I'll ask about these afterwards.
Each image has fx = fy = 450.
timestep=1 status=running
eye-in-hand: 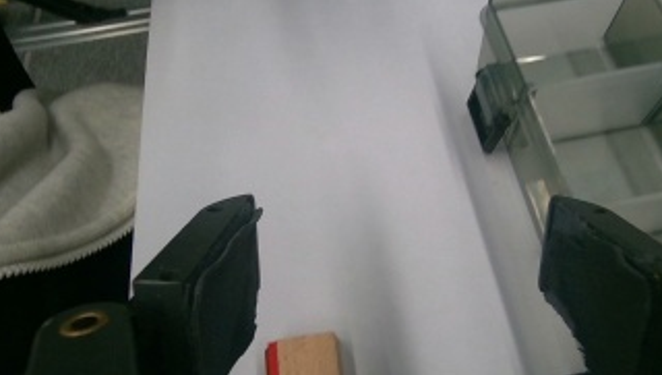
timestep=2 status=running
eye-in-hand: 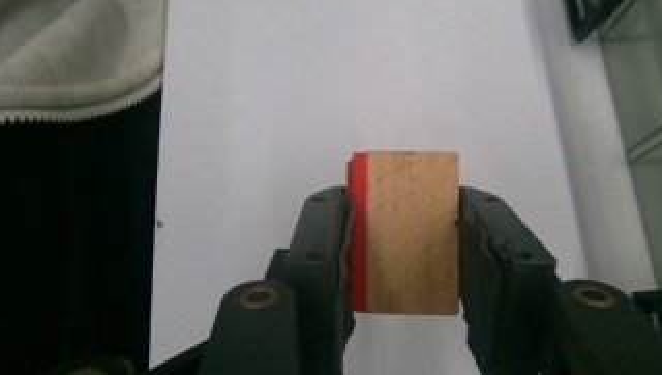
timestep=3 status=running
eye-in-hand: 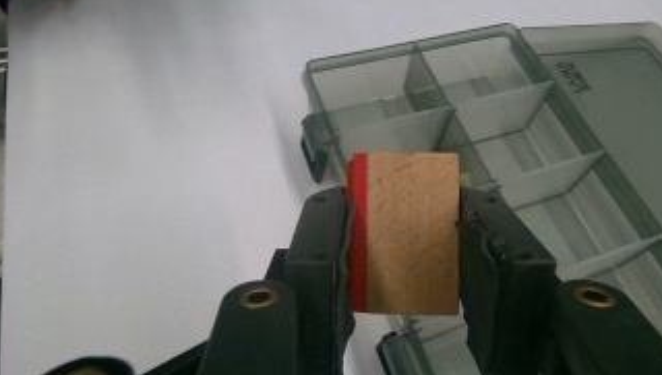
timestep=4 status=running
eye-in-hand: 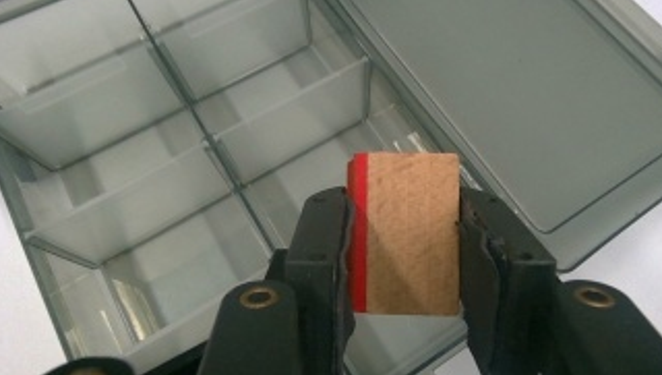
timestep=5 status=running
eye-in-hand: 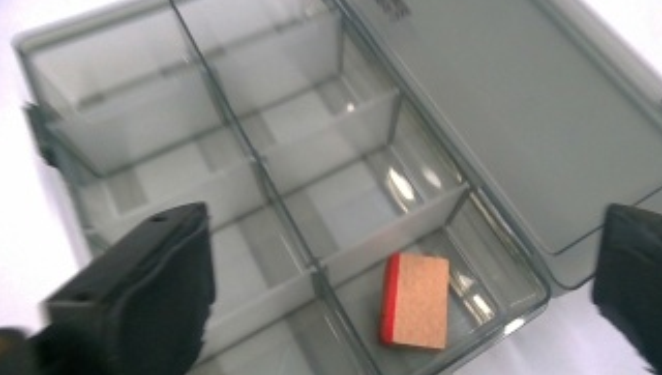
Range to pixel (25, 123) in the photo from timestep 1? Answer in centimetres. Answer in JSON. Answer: {"result_cm": 25.8}
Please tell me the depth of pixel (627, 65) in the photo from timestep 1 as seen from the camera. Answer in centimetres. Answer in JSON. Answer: {"result_cm": 19.0}
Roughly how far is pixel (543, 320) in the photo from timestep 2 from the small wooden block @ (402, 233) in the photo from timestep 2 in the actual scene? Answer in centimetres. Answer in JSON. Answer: {"result_cm": 2.7}
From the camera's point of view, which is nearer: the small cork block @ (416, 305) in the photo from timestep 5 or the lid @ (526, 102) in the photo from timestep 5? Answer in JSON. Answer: {"result": "small cork block"}
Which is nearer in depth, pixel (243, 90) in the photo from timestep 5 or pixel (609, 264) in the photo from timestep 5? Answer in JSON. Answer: {"result": "pixel (609, 264) in the photo from timestep 5"}
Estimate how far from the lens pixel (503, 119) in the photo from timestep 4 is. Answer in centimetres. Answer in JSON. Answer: {"result_cm": 19.2}
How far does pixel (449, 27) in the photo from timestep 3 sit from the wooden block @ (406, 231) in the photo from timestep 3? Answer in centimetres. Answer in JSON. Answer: {"result_cm": 27.5}
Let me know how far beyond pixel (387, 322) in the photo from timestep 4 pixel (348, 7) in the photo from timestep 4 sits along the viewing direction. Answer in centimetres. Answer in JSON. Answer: {"result_cm": 4.1}
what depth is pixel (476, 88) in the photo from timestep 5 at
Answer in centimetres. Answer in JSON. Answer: {"result_cm": 22.5}
